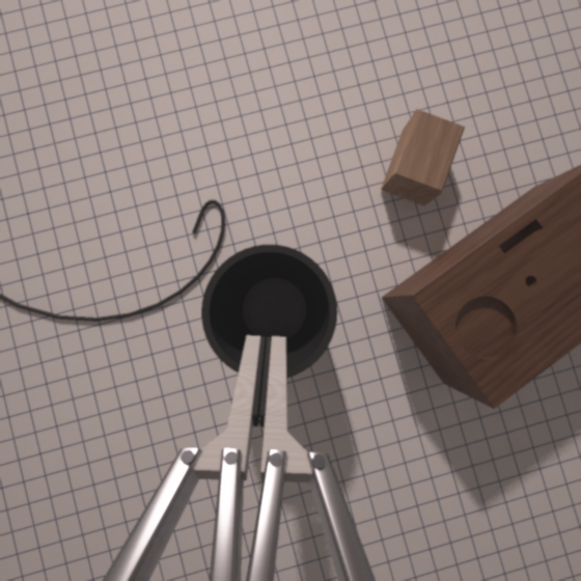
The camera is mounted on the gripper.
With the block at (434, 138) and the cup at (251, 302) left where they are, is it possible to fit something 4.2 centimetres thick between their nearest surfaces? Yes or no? Yes.
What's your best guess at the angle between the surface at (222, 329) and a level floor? ~86 degrees.
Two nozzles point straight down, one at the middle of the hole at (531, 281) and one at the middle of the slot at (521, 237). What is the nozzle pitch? ~2.8 centimetres.
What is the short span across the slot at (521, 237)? ~0.8 centimetres.
